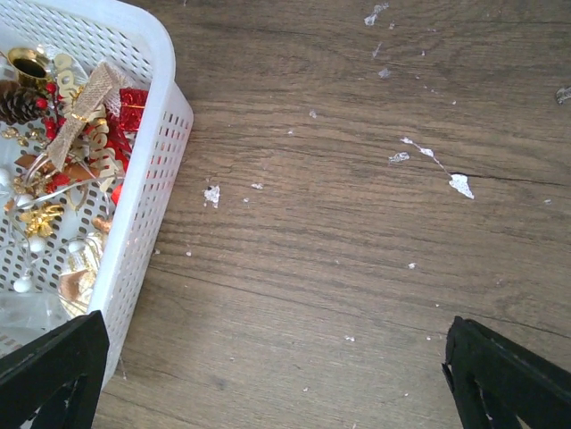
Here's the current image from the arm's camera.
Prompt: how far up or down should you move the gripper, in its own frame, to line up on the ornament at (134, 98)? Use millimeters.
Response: 38 mm up.

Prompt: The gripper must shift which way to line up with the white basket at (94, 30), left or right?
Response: Left.

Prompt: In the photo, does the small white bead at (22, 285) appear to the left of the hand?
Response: Yes.

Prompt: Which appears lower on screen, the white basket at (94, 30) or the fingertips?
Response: The fingertips.

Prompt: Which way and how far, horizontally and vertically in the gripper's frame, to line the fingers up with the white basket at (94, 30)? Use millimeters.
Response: 135 mm left, 85 mm up.

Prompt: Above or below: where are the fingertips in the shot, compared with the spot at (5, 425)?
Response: Above.

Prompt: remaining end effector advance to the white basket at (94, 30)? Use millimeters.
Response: 194 mm.

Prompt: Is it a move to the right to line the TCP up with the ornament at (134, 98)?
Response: No.

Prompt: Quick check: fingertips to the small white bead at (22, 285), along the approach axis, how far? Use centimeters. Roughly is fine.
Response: 21 cm.

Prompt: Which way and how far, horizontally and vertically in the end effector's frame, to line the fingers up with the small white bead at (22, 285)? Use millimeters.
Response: 266 mm left, 139 mm down.

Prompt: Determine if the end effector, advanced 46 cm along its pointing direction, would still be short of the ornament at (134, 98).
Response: No.

